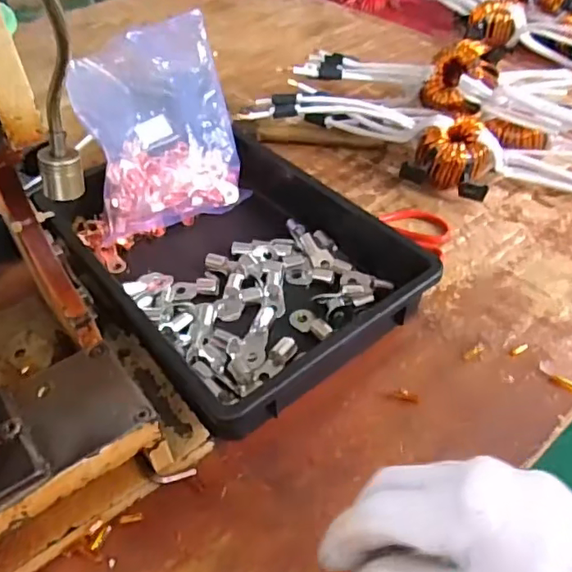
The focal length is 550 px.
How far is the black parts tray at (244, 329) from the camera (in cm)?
56.0
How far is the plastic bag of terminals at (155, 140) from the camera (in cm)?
62.4
